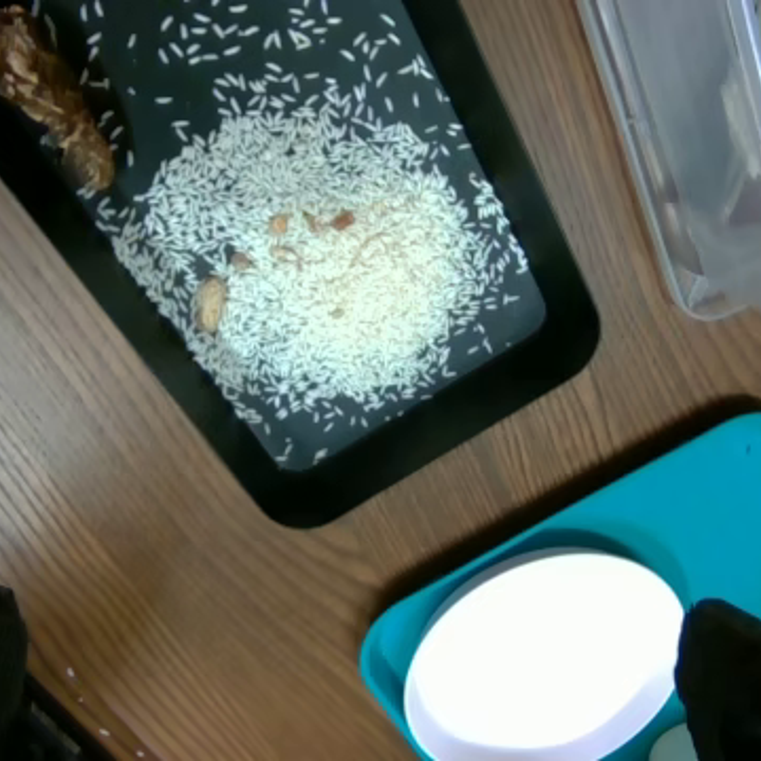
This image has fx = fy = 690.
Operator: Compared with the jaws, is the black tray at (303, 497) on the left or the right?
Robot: Left.
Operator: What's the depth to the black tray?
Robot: 37.1 cm.
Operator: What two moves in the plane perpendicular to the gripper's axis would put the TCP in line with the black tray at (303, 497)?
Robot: 2.8 cm to the left, 14.7 cm down.
